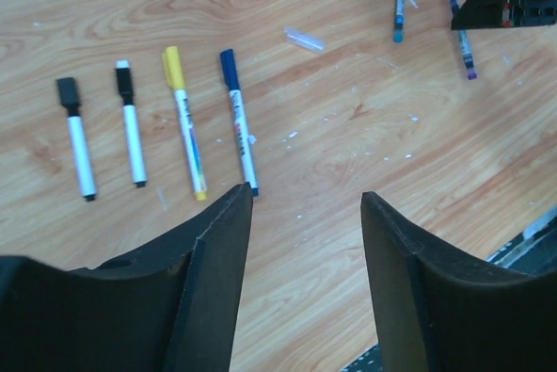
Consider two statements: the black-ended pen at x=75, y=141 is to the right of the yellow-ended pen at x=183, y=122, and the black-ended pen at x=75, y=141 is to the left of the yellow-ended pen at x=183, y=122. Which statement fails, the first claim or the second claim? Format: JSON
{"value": "the first claim"}
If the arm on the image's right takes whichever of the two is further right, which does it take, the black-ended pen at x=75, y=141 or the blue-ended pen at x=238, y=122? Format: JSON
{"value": "the blue-ended pen"}
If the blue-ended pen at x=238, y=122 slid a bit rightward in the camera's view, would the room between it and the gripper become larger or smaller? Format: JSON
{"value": "smaller"}
